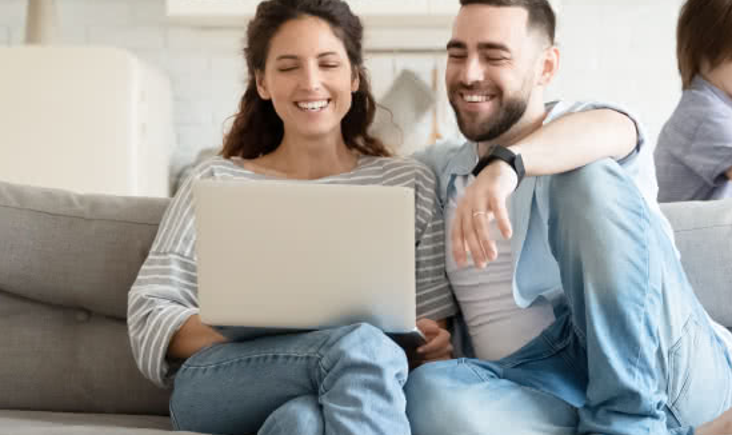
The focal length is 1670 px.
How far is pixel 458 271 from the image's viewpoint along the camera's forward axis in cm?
244

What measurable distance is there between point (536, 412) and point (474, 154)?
0.45 m

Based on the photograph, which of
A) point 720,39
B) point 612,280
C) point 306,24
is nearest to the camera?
point 612,280

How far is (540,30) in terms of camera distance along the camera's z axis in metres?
2.43

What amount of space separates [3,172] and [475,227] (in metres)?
3.16

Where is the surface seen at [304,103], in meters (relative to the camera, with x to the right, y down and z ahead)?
(-0.09, -0.17, 2.54)

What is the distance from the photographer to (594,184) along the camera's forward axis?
2.18m

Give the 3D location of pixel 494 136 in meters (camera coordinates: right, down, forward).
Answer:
(0.18, -0.12, 2.40)

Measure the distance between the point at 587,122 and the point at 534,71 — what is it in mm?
213

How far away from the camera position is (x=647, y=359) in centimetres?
215

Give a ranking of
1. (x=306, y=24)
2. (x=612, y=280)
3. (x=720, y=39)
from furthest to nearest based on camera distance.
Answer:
(x=720, y=39), (x=306, y=24), (x=612, y=280)

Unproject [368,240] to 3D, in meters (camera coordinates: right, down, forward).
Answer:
(0.00, 0.03, 2.10)

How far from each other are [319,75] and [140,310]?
0.44m

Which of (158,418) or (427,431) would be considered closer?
(427,431)

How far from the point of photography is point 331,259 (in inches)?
83.4

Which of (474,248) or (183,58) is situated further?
(183,58)

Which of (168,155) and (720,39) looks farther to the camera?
(168,155)

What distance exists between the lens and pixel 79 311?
8.77 ft

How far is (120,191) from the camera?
497 centimetres

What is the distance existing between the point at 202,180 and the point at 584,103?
58 centimetres

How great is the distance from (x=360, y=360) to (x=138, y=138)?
306 centimetres

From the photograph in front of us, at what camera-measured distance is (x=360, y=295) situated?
84.2 inches

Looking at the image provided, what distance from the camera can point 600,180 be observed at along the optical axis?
2.19m
